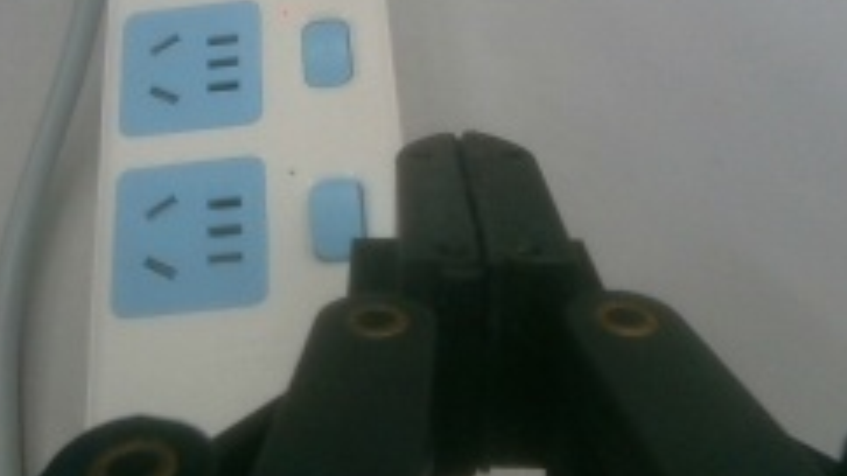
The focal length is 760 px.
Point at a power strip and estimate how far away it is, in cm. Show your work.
Pixel: (250, 85)
Opposite edges: (101, 118), (402, 134)
Size in pixels = √((402 − 101)² + (134 − 118)²) = 301 px
Actual size ≈ 7.2 cm
Distance = focal length × actual size / size in pixels = 760 × 7.2 / 301 = 18.2 cm
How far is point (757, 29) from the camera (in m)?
0.21
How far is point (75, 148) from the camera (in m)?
0.21
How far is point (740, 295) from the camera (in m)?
0.19
